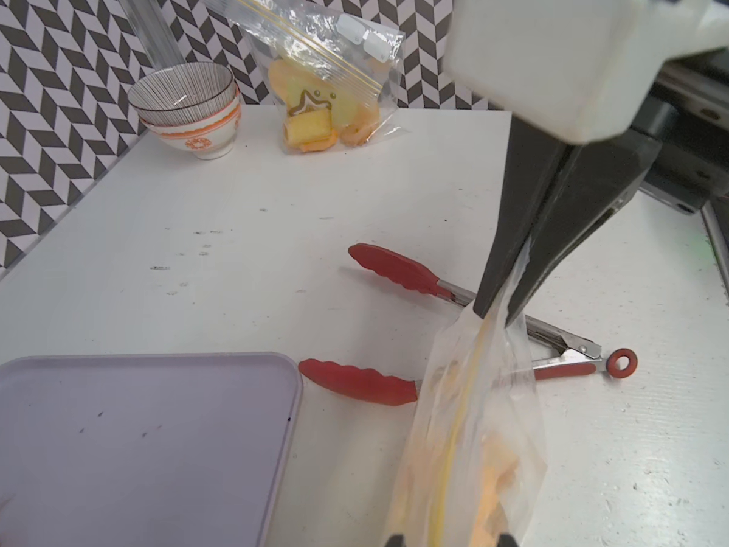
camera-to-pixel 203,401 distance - 33 centimeters
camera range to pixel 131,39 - 66 centimeters
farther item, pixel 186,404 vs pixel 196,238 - pixel 196,238
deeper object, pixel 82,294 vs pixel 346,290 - pixel 82,294
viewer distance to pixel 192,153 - 56 centimeters
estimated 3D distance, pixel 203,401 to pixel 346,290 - 14 centimeters
